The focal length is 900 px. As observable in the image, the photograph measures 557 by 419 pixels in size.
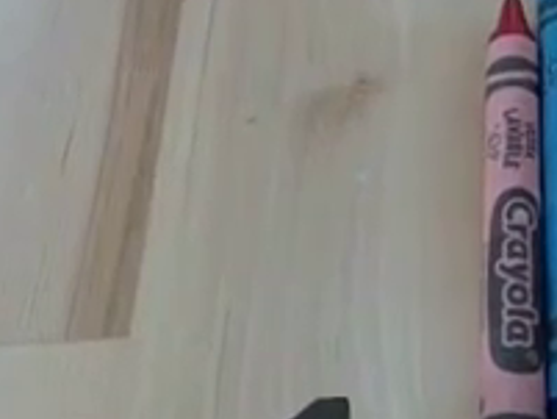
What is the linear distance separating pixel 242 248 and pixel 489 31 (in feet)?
0.19

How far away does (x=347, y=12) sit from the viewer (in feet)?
0.55

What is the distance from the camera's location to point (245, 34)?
0.17 metres

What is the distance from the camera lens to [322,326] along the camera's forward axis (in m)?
0.13

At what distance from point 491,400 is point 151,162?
0.241 ft

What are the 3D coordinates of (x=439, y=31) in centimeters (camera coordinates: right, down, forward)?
(2.9, -3.1, 15.9)

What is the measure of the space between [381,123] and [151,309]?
0.05 m

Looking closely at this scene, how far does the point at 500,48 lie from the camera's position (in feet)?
0.47

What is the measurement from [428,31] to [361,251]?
0.05 meters

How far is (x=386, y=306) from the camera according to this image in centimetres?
13.0

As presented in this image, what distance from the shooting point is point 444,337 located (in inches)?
4.91

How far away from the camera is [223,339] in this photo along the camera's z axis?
0.13m

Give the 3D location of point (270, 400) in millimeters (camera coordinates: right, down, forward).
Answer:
(-1, 27, 126)

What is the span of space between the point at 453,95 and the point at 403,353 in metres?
0.05

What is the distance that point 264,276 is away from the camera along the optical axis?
0.453 feet

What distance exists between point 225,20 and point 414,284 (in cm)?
6.8

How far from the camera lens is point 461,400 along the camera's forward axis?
119 millimetres

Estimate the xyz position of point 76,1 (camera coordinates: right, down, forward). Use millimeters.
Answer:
(-38, -40, 185)
